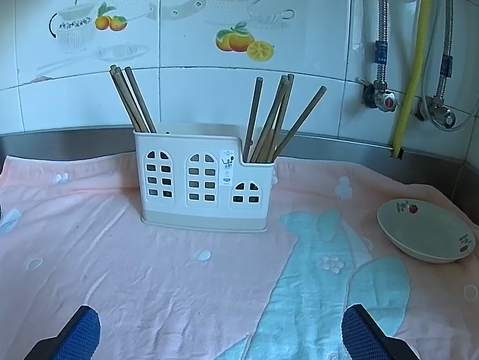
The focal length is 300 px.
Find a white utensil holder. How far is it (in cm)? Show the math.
Location: (196, 183)
Edges: (138, 173), (272, 180)
Size in the image = √((272 − 138)² + (180 − 173)²) = 134 px
Real size ≈ 18.9 cm
Distance = focal length × real size / size in the image = 300 × 18.9 / 134 = 42.3 cm
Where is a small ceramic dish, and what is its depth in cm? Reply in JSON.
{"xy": [424, 229], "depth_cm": 43.6}
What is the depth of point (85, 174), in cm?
54.3
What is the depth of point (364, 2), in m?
0.372
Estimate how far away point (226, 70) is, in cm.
47.2
